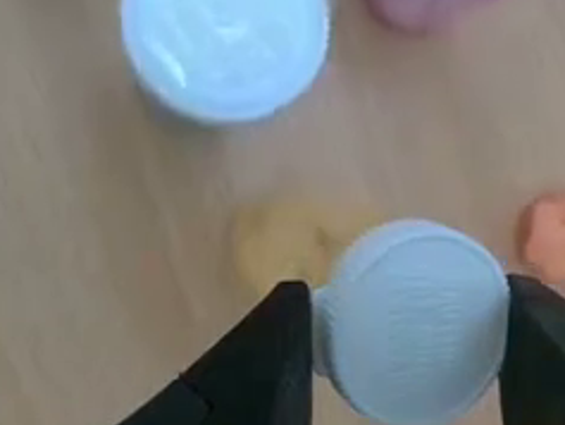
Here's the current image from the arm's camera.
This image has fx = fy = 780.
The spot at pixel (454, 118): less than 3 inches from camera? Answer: no
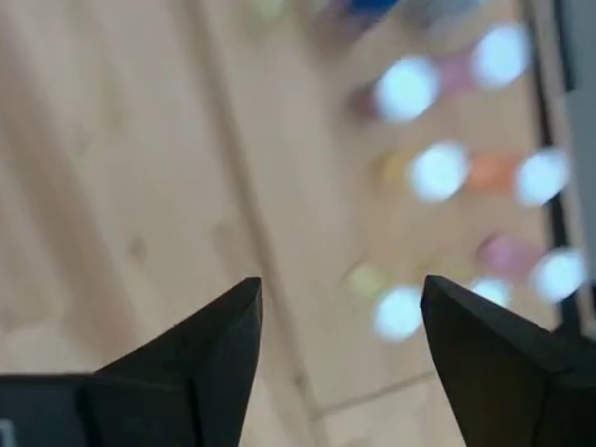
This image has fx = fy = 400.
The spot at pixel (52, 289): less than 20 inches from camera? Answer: yes
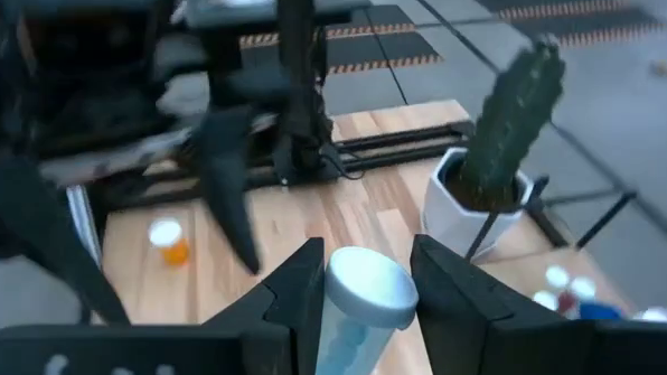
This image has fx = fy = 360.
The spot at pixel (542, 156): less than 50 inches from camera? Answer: no
